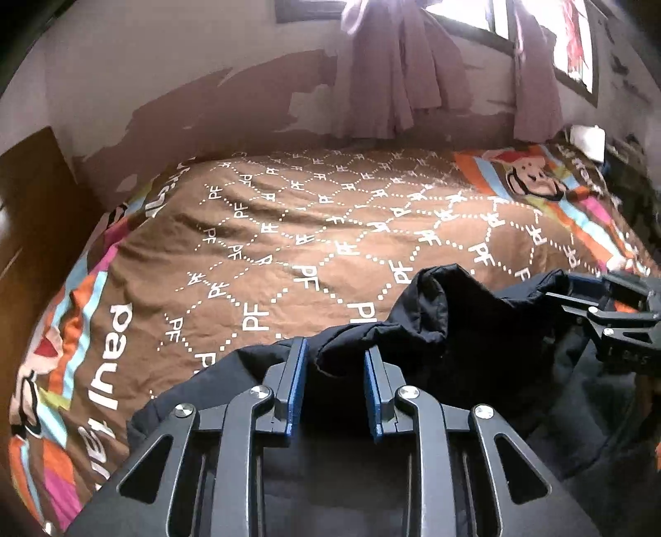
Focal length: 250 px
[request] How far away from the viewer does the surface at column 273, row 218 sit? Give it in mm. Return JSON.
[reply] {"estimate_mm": 397}
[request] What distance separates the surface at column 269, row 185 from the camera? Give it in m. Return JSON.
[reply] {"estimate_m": 0.457}
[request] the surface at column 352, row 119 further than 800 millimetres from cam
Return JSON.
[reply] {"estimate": false}
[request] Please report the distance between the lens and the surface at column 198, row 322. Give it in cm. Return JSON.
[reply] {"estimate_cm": 23.5}
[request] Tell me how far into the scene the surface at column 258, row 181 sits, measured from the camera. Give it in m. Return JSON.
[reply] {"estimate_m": 0.456}
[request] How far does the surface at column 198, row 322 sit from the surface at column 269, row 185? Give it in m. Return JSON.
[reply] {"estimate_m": 0.316}
